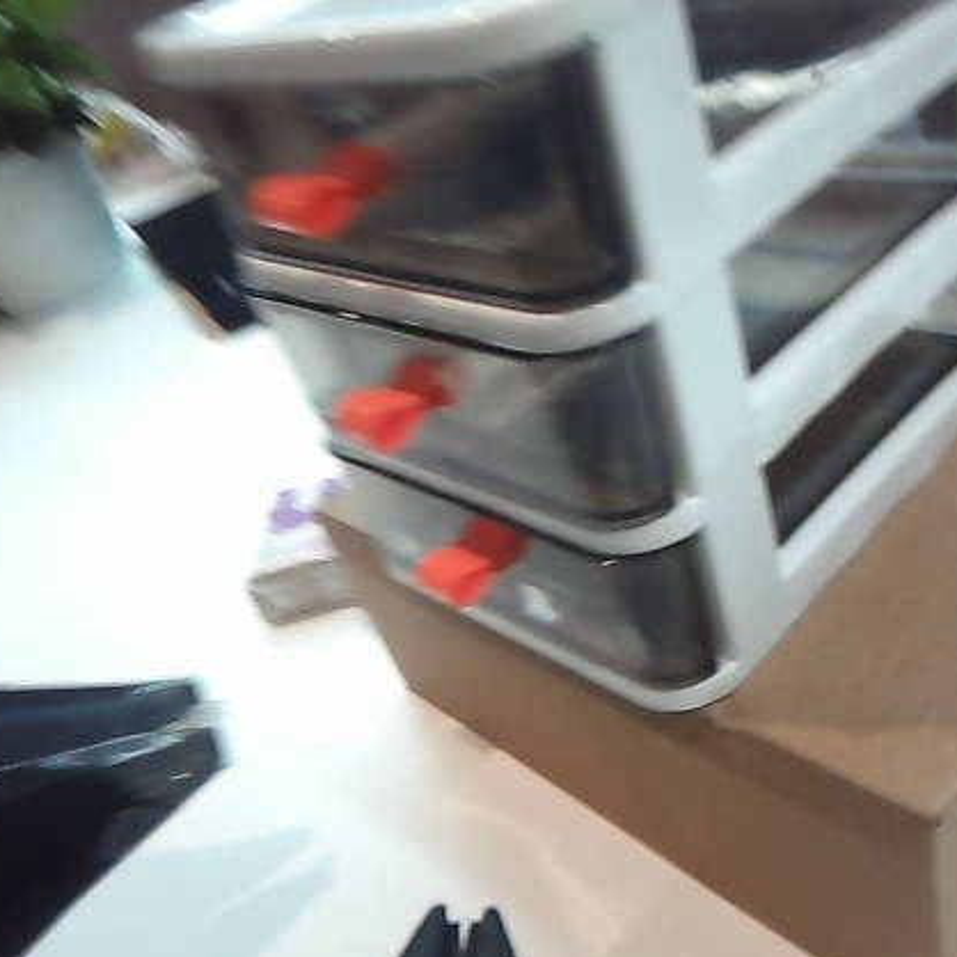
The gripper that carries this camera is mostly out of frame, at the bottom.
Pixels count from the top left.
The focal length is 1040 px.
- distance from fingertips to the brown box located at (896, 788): 0.14 m
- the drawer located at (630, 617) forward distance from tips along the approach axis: 0.13 m
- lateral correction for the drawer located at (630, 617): right 0.02 m
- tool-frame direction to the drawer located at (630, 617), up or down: down
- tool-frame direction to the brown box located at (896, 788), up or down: down
